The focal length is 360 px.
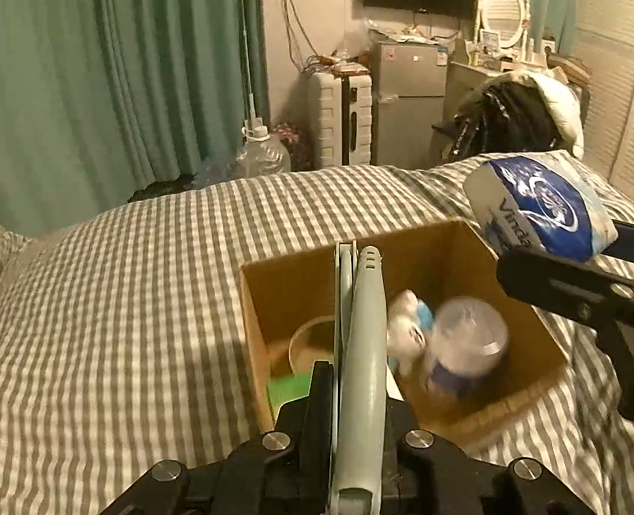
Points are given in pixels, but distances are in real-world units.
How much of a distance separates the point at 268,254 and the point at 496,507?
396 millimetres

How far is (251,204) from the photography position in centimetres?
52.2

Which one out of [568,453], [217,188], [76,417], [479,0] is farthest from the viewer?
[479,0]

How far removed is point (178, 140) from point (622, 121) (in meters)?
2.835

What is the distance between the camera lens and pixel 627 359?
0.058m

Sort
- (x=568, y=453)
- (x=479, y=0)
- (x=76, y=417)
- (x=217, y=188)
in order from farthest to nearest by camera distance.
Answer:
(x=479, y=0), (x=217, y=188), (x=76, y=417), (x=568, y=453)

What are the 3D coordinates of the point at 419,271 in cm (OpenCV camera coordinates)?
(10.2, 1.3, 34.6)

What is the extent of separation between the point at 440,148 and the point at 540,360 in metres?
1.397

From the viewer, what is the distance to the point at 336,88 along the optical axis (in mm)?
1523

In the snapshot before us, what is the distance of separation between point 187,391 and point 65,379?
0.157 meters

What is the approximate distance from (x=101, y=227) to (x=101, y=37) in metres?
1.628

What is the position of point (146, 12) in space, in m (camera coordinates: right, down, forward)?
(-0.935, -1.328, 1.412)

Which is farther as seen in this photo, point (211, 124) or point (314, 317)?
point (211, 124)

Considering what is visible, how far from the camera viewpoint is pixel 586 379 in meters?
0.286

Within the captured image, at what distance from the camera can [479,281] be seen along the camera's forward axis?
0.300 metres

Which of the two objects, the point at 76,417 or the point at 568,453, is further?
the point at 76,417

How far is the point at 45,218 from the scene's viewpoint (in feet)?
3.073

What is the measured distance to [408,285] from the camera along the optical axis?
0.353 metres

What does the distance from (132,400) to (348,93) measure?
1.578 meters

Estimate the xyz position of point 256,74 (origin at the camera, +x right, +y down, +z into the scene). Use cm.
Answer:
(-35.3, -104.0, 180.6)

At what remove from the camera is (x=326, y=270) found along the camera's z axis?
311 millimetres

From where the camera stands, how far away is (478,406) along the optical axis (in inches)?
10.74

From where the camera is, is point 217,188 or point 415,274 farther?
point 217,188
